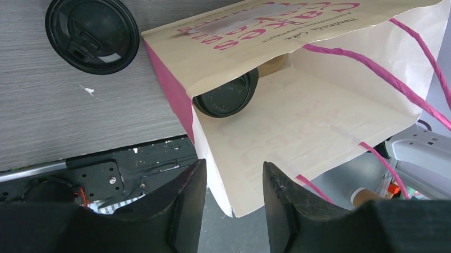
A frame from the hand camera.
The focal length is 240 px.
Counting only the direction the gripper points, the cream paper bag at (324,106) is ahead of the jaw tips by 5 in.
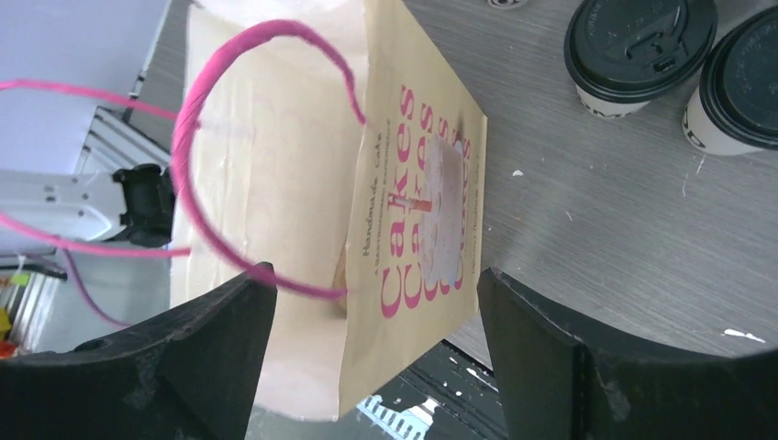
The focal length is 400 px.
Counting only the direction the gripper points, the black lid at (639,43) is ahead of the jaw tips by 7 in.
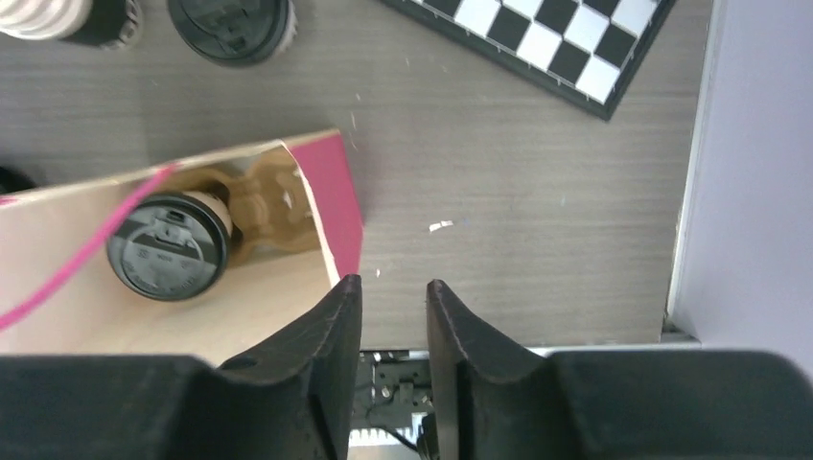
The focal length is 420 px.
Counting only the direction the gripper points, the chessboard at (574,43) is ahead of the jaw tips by 13 in.
